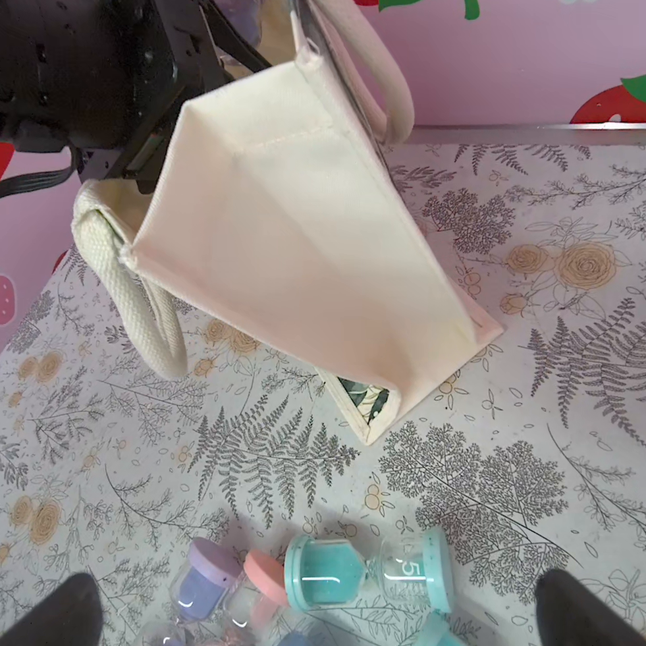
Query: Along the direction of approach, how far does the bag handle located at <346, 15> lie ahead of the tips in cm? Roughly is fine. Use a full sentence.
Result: In the pointing direction, the distance still to close between the jaws and the bag handle located at <346, 15> is 15cm.
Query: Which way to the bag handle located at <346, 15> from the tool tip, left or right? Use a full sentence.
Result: Compared with the jaws, the bag handle located at <346, 15> is off to the right.
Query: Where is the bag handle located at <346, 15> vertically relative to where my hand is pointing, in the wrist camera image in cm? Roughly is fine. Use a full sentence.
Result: Viewed through the wrist-mounted camera, the bag handle located at <346, 15> is displaced vertically from the gripper's boresight by 12cm up.
